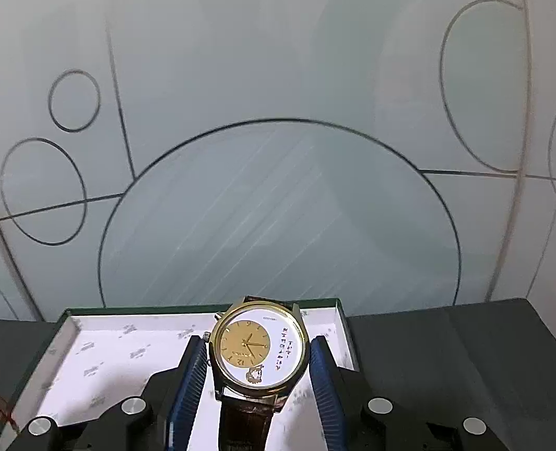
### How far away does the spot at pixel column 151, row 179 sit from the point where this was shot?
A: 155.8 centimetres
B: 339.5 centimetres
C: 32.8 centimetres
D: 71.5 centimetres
C: 32.8 centimetres

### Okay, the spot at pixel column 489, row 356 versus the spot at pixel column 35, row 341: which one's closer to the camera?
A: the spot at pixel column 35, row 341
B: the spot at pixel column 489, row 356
B: the spot at pixel column 489, row 356

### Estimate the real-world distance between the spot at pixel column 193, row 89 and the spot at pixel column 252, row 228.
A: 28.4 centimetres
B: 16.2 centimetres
B: 16.2 centimetres

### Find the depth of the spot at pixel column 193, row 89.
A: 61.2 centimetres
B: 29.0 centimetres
B: 29.0 centimetres

